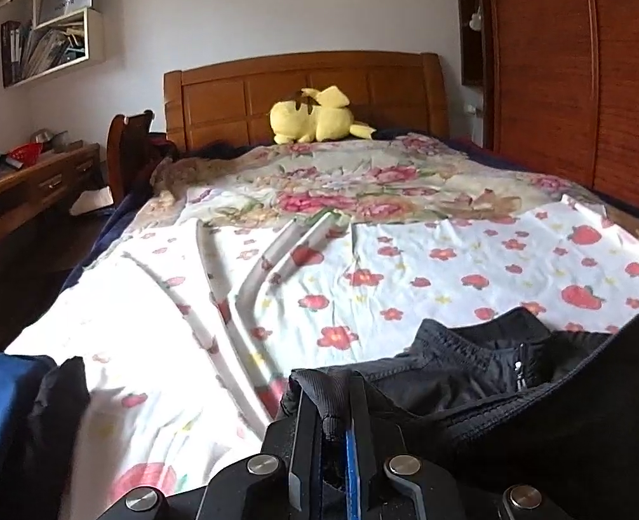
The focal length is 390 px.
> Point to a floral blanket.
(366, 180)
> Locate the yellow plush toy with one point.
(312, 115)
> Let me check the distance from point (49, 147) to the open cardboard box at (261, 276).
open cardboard box not found
> How far off is point (484, 100) from point (500, 14)?
around 0.43 metres
